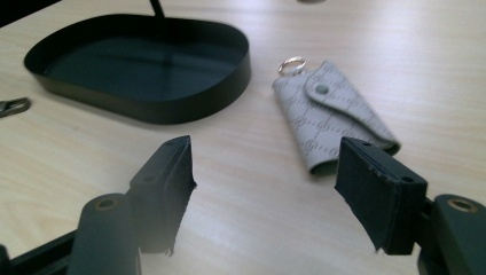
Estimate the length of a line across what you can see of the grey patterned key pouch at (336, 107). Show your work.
True size ≈ 6.1 cm
Endpoints: (292, 127), (362, 97)
Size in the image = √((362 - 292)² + (127 - 97)²) = 76 px
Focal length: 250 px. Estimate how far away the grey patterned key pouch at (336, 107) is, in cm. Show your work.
Distance from the camera = focal length · true size / size in the image = 250 · 6.1 / 76 = 20.1 cm
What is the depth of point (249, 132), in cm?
21.7
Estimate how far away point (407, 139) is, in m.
0.20
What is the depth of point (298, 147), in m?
0.19
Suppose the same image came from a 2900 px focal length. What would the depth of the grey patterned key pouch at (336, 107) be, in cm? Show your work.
Distance from the camera = focal length · true size / size in the image = 2900 · 6.1 / 76 = 232.8 cm
